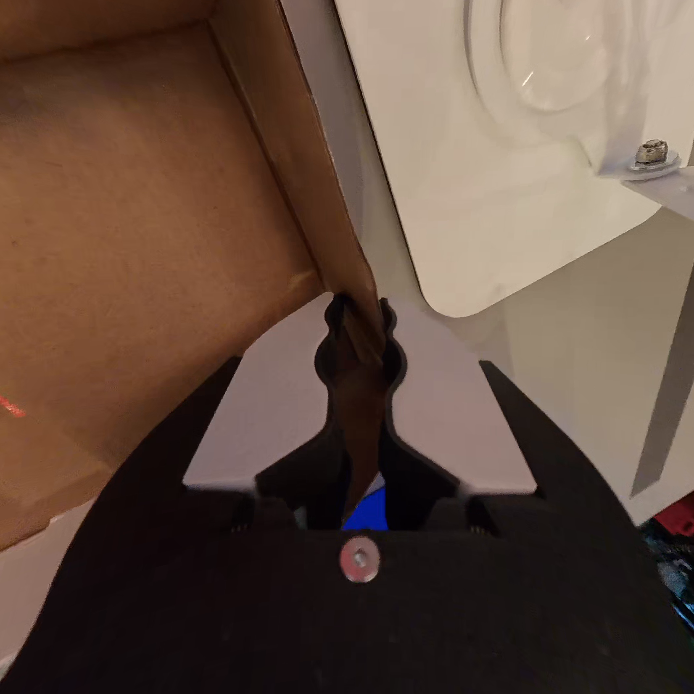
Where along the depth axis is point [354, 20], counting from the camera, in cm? 10 centimetres.
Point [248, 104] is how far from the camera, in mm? 107 millimetres.
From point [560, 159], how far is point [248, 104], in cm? 14 centimetres.
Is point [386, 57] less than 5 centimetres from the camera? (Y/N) N.
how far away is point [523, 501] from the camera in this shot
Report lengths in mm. 62 millimetres.
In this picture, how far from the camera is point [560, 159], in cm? 15 centimetres.
